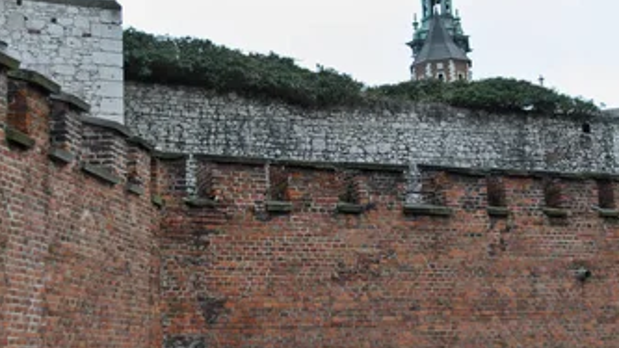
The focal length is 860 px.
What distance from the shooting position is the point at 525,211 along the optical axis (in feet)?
42.3

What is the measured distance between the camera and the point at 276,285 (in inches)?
440

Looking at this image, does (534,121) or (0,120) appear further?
(534,121)

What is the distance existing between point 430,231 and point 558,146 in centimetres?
1106

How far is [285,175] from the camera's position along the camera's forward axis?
11.5 metres

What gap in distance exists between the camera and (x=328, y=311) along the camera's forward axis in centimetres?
1135

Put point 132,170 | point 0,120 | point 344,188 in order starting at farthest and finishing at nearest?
point 344,188, point 132,170, point 0,120

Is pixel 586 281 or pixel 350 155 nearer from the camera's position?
pixel 586 281

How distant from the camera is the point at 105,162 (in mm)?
9299

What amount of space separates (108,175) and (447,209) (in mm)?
5232

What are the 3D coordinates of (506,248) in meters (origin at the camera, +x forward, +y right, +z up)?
(12.64, 2.93, -1.10)

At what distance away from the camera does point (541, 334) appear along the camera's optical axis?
12.5 meters

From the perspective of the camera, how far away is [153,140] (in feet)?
58.5

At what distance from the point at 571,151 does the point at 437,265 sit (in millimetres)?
11359

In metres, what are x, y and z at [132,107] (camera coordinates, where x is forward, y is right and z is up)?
(17.83, -3.65, 1.38)

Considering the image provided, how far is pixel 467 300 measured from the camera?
1220 cm

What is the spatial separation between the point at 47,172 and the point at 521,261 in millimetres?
7394

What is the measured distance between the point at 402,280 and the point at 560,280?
2.66 metres

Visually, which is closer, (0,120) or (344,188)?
(0,120)

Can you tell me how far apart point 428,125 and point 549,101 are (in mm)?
3694

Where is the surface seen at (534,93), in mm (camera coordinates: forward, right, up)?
(22001, 5766, 2042)

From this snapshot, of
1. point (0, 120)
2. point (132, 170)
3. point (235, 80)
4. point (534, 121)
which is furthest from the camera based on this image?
point (534, 121)

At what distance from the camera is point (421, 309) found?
11.9 meters
